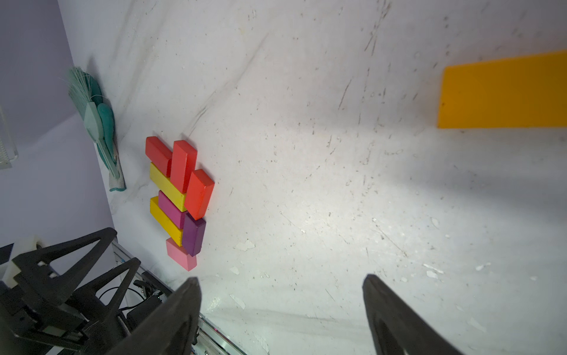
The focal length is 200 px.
What is the lateral distance, with direction, from the gripper tips to the magenta rectangular block seen at x=166, y=205?
=> Left by 6.9 inches
The orange rectangular block seen at x=184, y=160 — how far ahead of the fingertips along the approach axis?
=> 6.5 inches
I need the distance between the fingertips and the long yellow wooden block seen at x=176, y=233.
=> 10.6 inches
how far forward along the approach axis is the magenta rectangular block seen at x=166, y=205 relative to the finger tips
=> 7.4 inches
